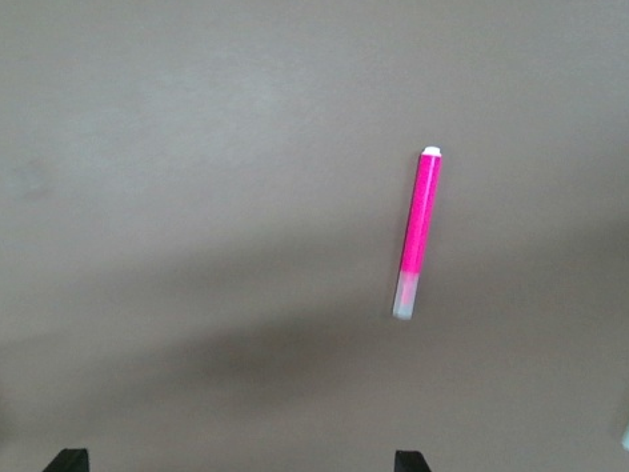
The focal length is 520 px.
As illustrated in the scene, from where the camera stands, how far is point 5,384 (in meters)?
0.38

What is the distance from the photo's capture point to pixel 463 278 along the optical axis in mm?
425

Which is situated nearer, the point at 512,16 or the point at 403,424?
the point at 512,16

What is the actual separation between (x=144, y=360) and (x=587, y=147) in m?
0.39

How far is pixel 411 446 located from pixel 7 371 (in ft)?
1.09

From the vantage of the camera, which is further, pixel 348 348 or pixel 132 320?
pixel 348 348

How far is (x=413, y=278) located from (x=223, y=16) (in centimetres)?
23.9

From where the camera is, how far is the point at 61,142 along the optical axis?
1.189 ft

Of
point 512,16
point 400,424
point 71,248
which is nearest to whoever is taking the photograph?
point 71,248

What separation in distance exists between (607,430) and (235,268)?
35.9 cm

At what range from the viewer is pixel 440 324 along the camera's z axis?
427mm

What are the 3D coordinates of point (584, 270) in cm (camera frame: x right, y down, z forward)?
(22.2, 2.9, 44.1)

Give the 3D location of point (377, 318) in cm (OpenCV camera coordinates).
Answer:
(5.0, 6.6, 41.7)

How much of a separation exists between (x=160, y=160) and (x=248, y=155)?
6.5 centimetres

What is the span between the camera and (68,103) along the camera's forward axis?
36.0cm

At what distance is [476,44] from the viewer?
0.40 m

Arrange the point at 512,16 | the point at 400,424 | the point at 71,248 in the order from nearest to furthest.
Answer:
the point at 71,248 → the point at 512,16 → the point at 400,424

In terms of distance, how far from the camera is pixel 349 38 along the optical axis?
1.271ft

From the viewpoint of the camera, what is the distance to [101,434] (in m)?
0.39

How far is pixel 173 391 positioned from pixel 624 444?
399 mm

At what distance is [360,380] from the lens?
1.382ft

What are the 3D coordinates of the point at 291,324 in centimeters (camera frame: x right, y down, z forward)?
(-1.9, 7.0, 40.6)

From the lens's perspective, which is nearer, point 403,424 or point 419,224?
point 419,224
